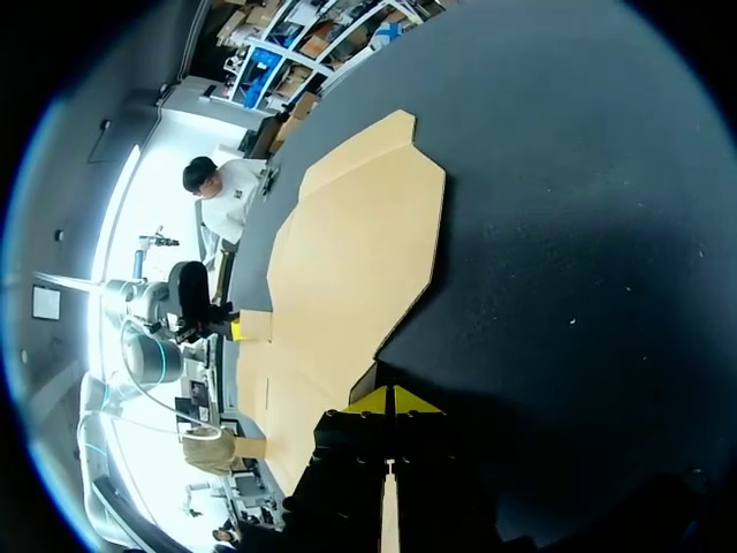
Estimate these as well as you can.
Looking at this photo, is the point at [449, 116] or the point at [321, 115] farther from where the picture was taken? point at [321, 115]
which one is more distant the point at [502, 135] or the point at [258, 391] point at [258, 391]
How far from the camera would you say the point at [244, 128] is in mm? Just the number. 2251
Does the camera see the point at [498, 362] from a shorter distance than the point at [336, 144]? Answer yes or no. yes
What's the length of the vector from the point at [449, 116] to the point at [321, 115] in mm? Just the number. 329
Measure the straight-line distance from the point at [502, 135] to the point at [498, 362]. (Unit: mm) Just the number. 110
